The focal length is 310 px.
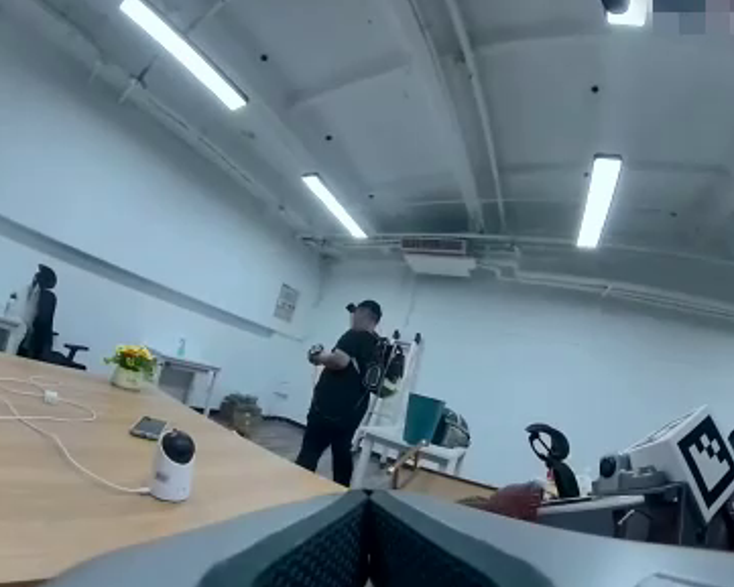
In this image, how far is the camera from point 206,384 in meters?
3.60

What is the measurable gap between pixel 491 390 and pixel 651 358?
6.951 feet

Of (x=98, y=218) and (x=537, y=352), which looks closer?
(x=98, y=218)

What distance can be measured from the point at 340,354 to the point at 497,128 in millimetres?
2566

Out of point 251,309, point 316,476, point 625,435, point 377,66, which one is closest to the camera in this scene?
point 316,476

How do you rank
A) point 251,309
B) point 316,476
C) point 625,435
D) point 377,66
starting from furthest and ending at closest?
1. point 251,309
2. point 625,435
3. point 377,66
4. point 316,476

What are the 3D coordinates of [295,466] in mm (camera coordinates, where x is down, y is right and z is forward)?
(489, -206, 776)

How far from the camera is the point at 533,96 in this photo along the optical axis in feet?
7.54

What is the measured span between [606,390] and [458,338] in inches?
80.17

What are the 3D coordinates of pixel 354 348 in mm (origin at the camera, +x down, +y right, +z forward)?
(378, -85, 2096)

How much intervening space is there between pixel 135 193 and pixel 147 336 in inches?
61.36

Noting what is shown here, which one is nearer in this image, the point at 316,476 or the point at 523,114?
the point at 316,476

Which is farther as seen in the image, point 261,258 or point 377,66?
point 261,258

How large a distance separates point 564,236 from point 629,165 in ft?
4.60

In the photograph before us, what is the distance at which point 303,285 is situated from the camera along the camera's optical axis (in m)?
5.13

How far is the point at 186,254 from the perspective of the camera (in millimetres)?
3345

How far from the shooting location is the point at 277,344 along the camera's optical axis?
15.531 feet

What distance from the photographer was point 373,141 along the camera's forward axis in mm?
3207

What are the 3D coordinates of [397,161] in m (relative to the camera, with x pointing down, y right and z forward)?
(-1.500, 0.340, 3.407)

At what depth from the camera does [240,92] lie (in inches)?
83.68

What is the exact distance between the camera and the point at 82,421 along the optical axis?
53.7cm

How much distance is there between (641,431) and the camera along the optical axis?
2690 mm

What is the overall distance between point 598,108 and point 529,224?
1893mm
